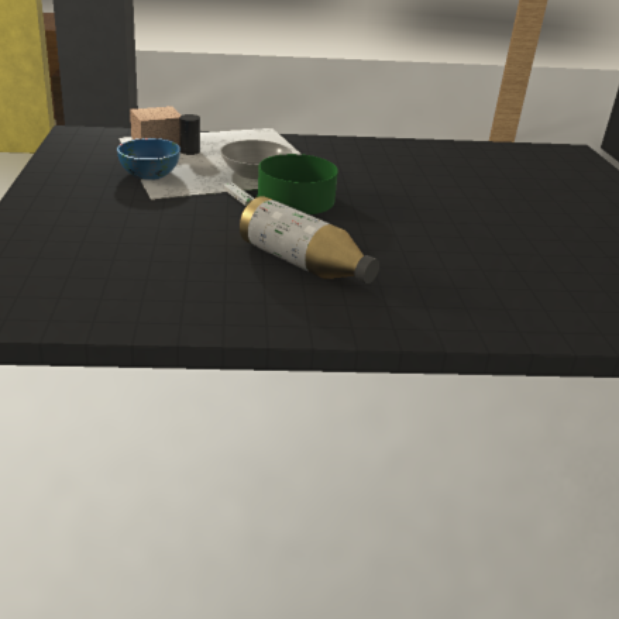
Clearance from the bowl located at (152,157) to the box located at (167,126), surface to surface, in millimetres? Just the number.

54

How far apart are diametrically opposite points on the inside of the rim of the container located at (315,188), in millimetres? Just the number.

112

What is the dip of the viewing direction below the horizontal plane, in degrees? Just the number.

32

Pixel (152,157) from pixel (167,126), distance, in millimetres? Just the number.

84

